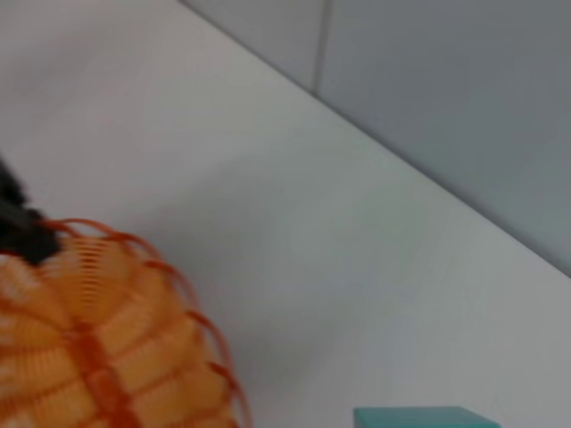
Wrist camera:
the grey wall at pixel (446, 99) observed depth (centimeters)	42.0
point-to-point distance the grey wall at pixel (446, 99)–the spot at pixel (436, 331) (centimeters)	17.7
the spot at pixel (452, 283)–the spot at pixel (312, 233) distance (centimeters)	11.9
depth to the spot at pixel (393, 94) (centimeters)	45.3
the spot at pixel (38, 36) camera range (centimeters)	48.3
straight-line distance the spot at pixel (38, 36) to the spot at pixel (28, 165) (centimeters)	12.7
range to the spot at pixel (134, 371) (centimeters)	26.7
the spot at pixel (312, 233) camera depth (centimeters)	44.7
